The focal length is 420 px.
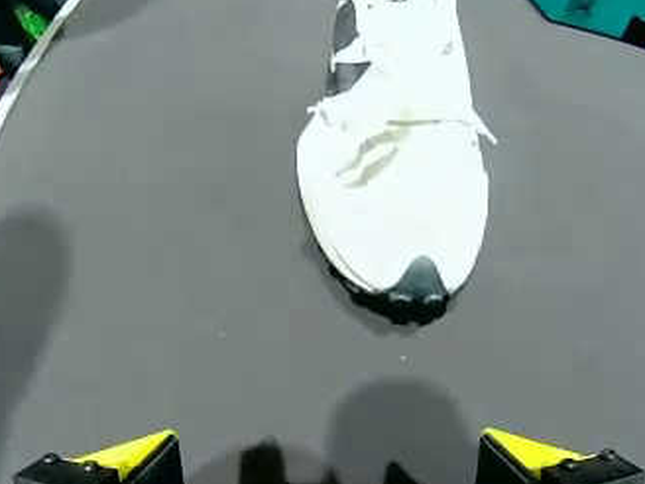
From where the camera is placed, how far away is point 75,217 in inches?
10.38

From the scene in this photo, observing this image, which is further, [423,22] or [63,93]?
[63,93]

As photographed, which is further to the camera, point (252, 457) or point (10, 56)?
point (10, 56)

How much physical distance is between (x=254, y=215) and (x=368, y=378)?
12.1cm

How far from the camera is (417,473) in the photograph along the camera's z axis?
182 mm

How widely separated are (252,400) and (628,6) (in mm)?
604

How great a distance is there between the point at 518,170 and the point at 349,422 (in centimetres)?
21.2

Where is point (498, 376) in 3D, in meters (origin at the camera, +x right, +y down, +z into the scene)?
(0.097, 0.072, 0.206)

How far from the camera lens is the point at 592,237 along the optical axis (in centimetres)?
25.3

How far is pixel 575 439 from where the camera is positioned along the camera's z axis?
185 millimetres

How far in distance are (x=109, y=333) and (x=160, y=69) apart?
0.249 meters

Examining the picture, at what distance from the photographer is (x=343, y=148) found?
8.74 inches

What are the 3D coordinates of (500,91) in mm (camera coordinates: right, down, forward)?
(154, -136, 327)

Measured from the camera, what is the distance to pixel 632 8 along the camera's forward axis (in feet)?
1.201

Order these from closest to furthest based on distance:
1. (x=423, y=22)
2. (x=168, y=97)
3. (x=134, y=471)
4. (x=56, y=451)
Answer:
1. (x=134, y=471)
2. (x=56, y=451)
3. (x=423, y=22)
4. (x=168, y=97)

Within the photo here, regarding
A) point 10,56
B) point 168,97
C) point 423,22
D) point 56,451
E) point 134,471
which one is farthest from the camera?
point 10,56

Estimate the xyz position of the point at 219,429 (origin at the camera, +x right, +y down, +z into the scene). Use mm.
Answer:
(-54, 95, 194)

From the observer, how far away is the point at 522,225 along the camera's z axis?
256 mm

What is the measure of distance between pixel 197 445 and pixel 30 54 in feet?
1.737

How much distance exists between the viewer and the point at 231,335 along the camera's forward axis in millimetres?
220

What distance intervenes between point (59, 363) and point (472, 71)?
0.393m

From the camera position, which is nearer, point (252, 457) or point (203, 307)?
point (252, 457)

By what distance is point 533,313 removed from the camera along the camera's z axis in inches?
8.85
